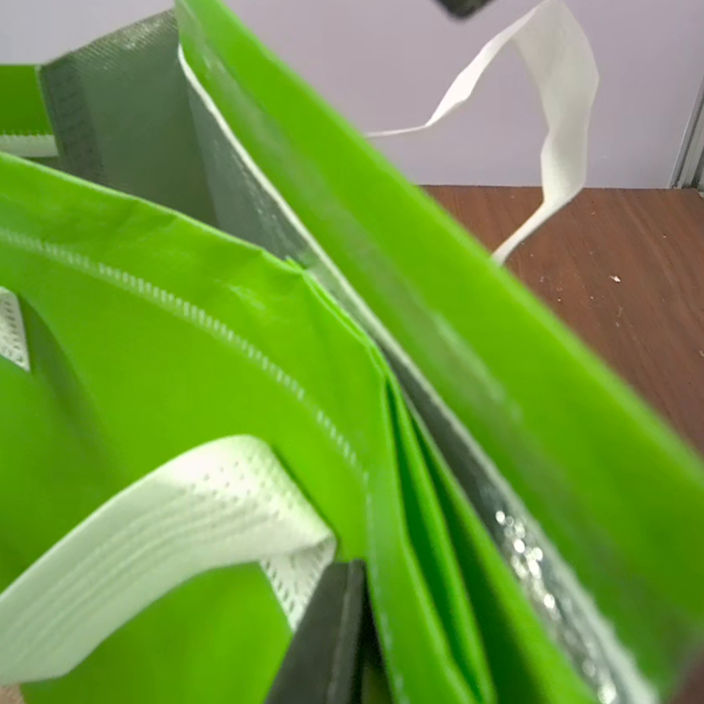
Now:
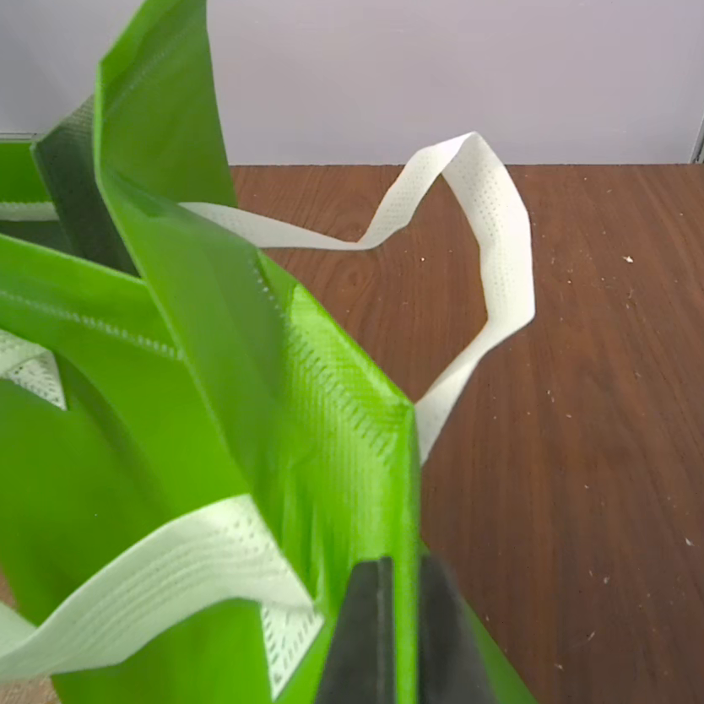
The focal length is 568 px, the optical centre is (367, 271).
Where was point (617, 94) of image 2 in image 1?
[599, 119]
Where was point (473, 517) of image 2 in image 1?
hidden
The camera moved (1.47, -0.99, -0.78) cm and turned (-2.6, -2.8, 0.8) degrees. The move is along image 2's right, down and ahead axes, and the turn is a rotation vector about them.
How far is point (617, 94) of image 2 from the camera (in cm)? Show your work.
Same point in image 1: (599, 119)
Lens distortion: small, but non-square pixels can throw off triangulation
Depth ≈ 62.8 cm
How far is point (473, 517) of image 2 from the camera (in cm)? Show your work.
Same point in image 1: hidden, so can't triangulate
Depth ≈ 32.4 cm
